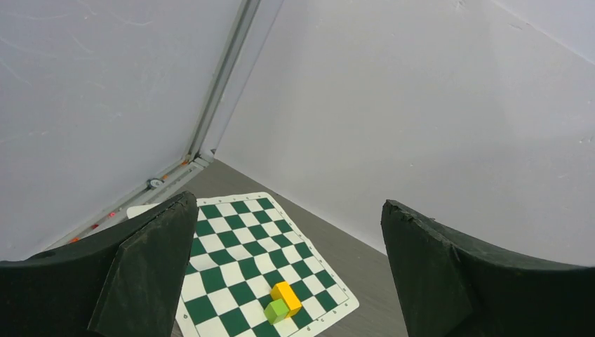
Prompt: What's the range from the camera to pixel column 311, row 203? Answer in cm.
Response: Its depth is about 80.0 centimeters.

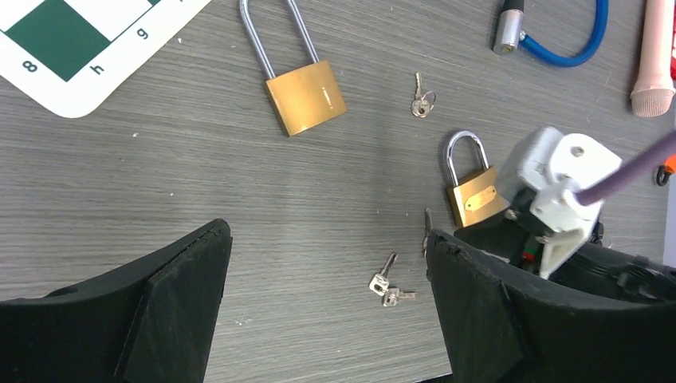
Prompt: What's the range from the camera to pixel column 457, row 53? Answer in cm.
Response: Its depth is about 36.2 centimeters.

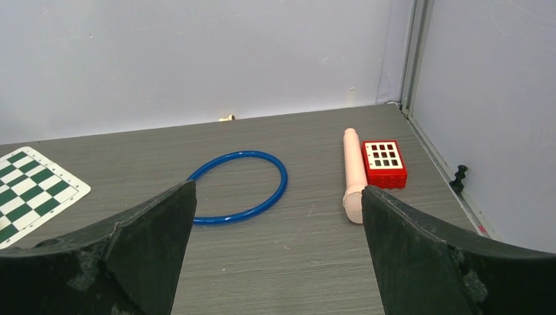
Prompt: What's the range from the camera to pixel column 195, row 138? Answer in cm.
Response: Its depth is about 71.2 centimeters.

